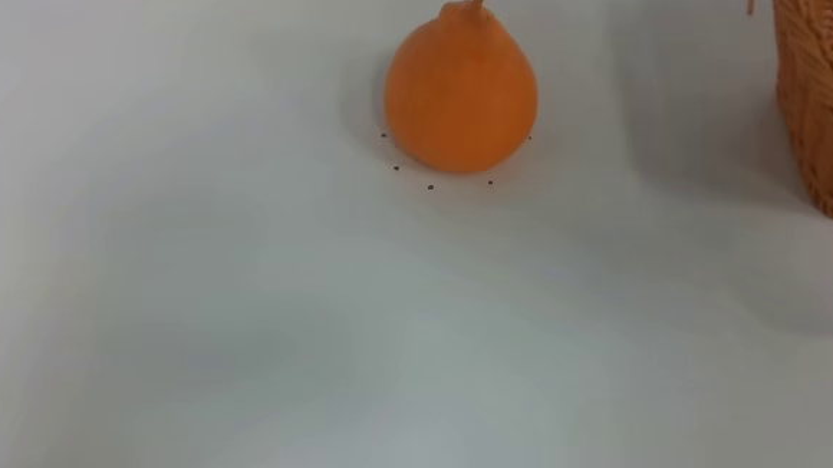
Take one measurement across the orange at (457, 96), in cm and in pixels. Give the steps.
Physical size ≈ 8.3 cm
Endpoints: (421, 26), (493, 167)
Size in pixels = √((493 − 421)² + (167 − 26)²) = 158 px
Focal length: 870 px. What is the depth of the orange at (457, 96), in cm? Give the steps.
Distance = focal length × physical size ÷ size in pixels = 870 × 8.3 ÷ 158 = 45.7 cm
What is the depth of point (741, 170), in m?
0.496
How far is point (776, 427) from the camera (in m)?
0.410
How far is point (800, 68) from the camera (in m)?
0.445
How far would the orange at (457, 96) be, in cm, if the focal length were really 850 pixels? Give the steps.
Distance = focal length × physical size ÷ size in pixels = 850 × 8.3 ÷ 158 = 44.7 cm
